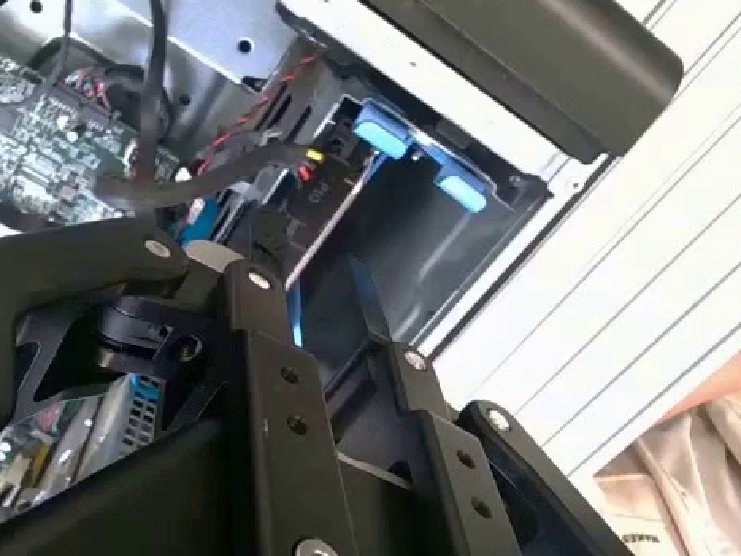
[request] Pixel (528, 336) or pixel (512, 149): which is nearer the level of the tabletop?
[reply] pixel (528, 336)
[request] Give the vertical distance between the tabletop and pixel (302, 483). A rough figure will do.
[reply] 11 inches
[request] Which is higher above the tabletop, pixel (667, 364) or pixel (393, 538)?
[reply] pixel (393, 538)
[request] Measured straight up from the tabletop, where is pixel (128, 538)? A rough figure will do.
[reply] 11 inches
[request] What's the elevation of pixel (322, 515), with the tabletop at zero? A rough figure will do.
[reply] 11 inches
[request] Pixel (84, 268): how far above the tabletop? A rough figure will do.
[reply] 10 inches
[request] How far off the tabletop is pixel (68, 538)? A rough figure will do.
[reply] 11 inches
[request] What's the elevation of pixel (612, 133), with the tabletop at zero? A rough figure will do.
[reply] 7 inches
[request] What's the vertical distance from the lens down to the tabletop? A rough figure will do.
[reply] 13 inches
